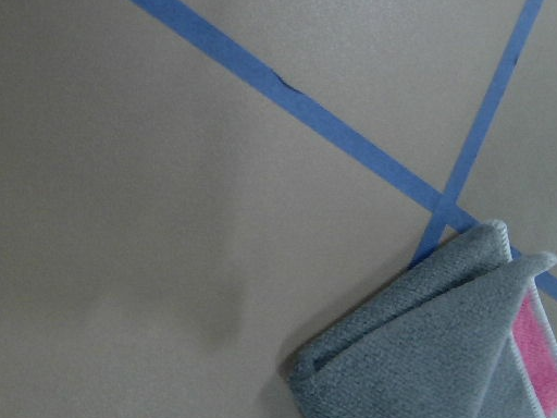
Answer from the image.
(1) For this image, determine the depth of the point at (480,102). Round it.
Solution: Depth: 0.24 m.
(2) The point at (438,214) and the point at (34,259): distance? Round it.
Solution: roughly 0.17 m
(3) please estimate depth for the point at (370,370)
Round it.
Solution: The camera is 0.21 m from the point at (370,370).
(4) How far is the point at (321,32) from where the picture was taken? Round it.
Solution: 0.20 m.
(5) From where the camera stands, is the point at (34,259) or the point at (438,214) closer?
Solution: The nearer one is the point at (34,259).
